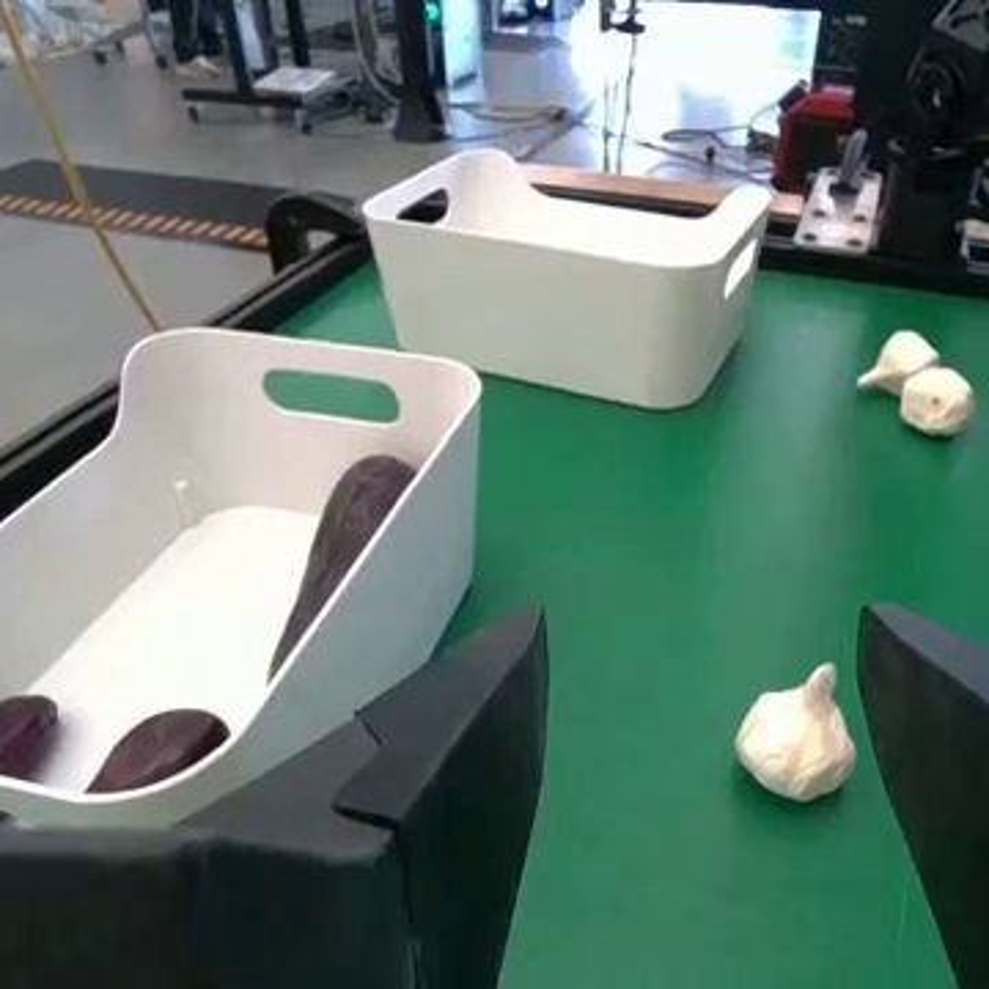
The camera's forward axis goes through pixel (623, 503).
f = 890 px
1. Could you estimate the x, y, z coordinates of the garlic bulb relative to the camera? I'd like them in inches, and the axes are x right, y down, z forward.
[2.1, 2.8, 10.4]
